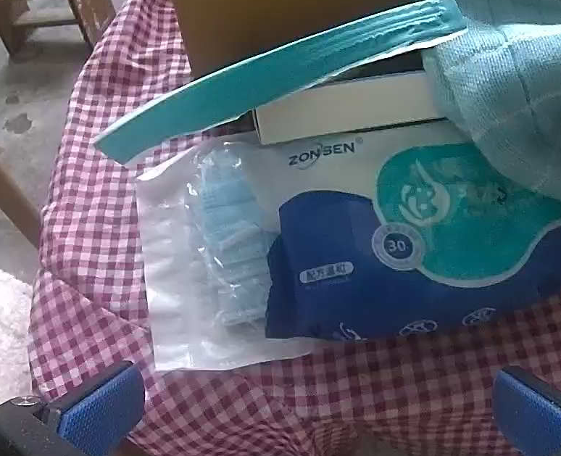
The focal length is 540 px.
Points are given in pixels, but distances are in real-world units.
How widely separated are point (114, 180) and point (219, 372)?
0.401ft

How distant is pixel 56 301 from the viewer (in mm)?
241

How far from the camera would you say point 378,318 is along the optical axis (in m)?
0.194

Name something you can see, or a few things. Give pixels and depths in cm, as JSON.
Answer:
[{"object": "blue wipes pack", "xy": [426, 243], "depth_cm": 19.8}, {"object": "checked tablecloth", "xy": [390, 373], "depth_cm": 21.1}, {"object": "teal flat packet", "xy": [274, 69], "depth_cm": 14.1}, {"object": "white box", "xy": [346, 112], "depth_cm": 20.3}]

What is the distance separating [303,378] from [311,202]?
70 mm

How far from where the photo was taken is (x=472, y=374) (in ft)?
0.675

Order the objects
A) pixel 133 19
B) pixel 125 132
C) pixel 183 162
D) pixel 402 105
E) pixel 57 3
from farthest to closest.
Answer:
pixel 57 3 > pixel 133 19 > pixel 183 162 > pixel 402 105 > pixel 125 132

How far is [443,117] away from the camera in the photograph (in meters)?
0.204

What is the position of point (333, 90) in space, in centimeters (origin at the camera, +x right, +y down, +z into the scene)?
(1.9, -5.2, 19.9)

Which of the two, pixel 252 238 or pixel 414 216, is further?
pixel 252 238

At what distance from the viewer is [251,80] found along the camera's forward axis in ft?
0.471

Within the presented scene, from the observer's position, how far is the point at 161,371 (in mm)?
219

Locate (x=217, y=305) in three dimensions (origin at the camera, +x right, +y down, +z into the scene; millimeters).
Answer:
(-27, 33, 230)

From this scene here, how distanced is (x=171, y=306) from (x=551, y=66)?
0.589ft

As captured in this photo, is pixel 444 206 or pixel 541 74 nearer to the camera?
pixel 541 74

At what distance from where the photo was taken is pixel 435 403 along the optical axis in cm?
20.1

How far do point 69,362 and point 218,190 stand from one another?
0.105 m

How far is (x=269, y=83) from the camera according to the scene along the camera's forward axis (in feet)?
0.467
